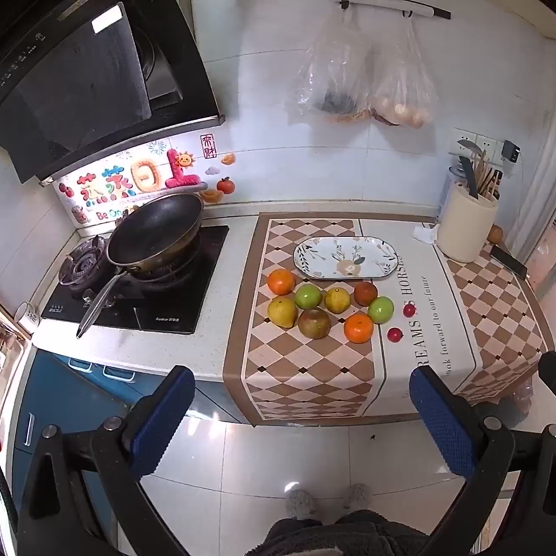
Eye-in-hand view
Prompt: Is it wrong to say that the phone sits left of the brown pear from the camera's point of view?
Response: yes

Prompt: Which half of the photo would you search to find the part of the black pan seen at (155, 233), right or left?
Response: left

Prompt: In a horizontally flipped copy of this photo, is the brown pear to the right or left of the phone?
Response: right

